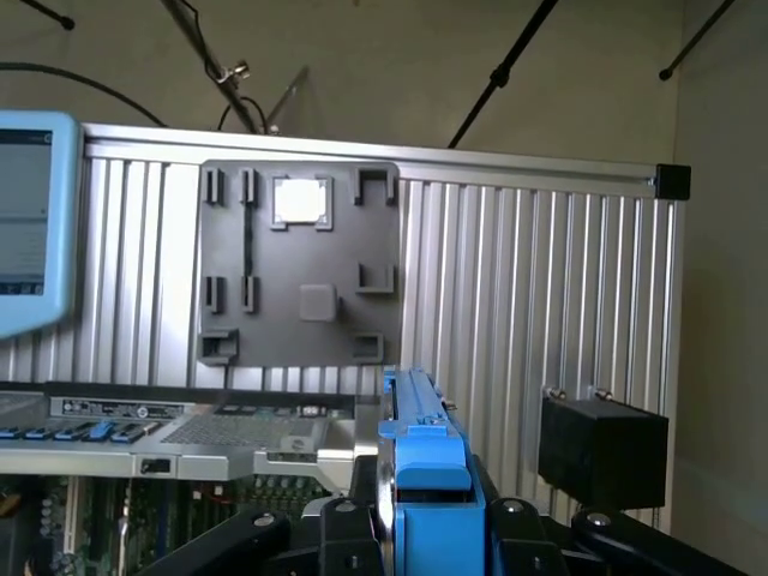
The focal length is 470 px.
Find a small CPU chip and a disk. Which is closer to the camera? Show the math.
Small CPU chip: pixel (299, 203), depth ≈ 48.5 cm
Disk: pixel (420, 463), depth ≈ 10.3 cm
Comparison: 10.3 < 48.5
Answer: disk
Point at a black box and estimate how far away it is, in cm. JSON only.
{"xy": [600, 450], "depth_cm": 41.7}
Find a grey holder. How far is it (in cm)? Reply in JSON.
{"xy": [299, 264], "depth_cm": 49.8}
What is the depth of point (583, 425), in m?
0.43
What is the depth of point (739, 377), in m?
1.10
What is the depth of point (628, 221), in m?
0.53
